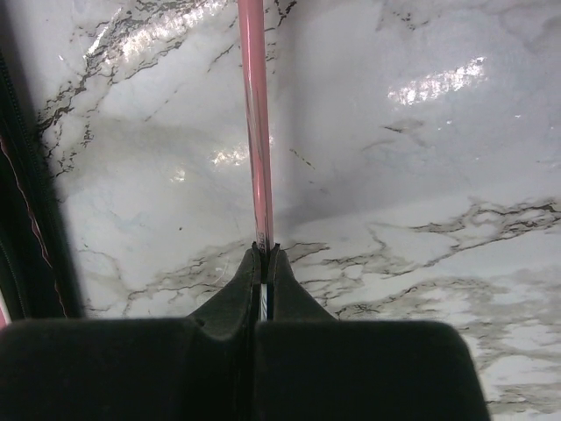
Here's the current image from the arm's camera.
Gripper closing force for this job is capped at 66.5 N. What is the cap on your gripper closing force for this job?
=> 66.5 N
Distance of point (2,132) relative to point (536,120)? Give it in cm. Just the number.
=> 21.2
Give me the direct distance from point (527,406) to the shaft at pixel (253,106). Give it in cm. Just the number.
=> 25.5
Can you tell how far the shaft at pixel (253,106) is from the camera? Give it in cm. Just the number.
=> 12.9
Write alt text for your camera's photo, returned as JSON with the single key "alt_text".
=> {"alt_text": "Black gripper fingers around a thin, glossy pink rod above a white marble-patterned surface with grey veins"}
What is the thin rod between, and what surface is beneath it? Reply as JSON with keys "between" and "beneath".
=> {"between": "the black gripper fingers", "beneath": "a white marble-patterned surface"}
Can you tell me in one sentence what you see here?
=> My black gripper fingers are closed around a slim pink rod over a shiny white surface with grey veining, and part of a dark item shows along the left edge.
